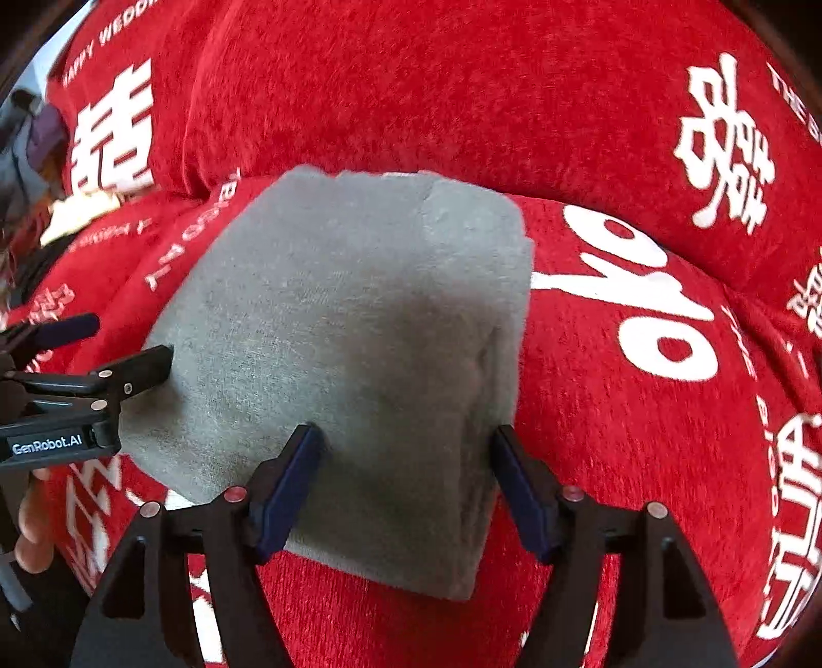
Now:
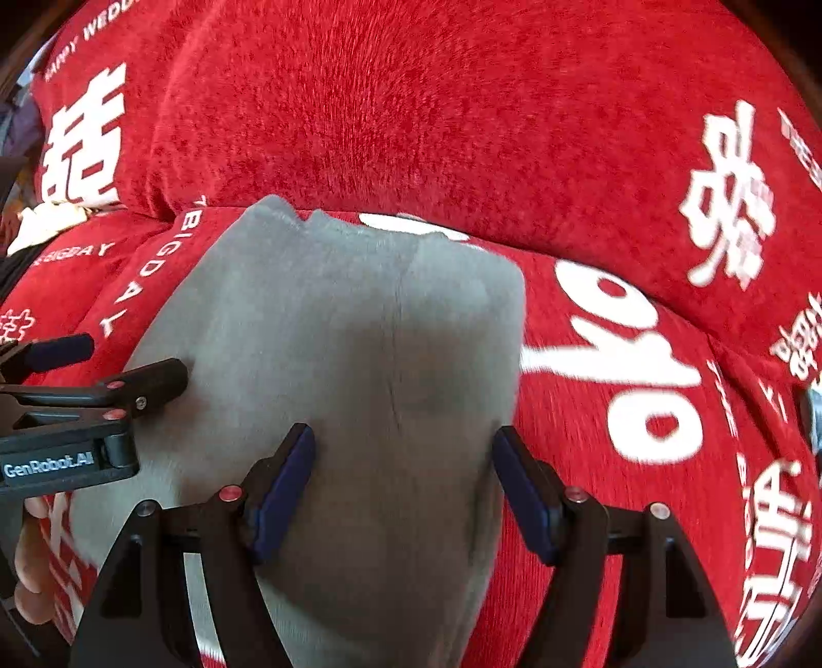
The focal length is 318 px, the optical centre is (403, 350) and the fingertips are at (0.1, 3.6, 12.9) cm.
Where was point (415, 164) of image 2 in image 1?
[429, 125]
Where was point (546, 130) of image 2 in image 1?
[540, 88]
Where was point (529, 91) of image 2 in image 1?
[521, 55]
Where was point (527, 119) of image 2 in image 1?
[521, 79]
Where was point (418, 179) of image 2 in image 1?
[433, 137]
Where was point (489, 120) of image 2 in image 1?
[489, 83]
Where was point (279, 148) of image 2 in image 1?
[307, 119]
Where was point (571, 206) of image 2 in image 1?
[570, 154]
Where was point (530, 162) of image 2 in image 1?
[529, 116]
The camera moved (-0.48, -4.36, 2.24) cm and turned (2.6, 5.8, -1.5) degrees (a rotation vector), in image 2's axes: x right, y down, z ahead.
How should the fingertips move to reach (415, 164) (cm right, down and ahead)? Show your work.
Match in image 1: (429, 125)
Lens distortion: too large to triangulate
Estimated depth ≈ 21.5 cm
Right of the camera ≈ 1.0 cm
Down from the camera ≈ -14.4 cm
From the fingertips = (right, down, depth) − fingertips = (1.0, -14.4, 21.5) − (0.1, 3.6, 12.9) = (0.9, -18.0, 8.6) cm
Between the fingers? no
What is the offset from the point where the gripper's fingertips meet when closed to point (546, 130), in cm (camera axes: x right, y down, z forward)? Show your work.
Match in image 1: (540, 88)
Lens distortion: too large to triangulate
Estimated depth ≈ 16.8 cm
Right of the camera ≈ 10.2 cm
Down from the camera ≈ -15.6 cm
From the fingertips = (right, down, depth) − fingertips = (10.2, -15.6, 16.8) − (0.1, 3.6, 12.9) = (10.1, -19.2, 3.9) cm
Between the fingers? no
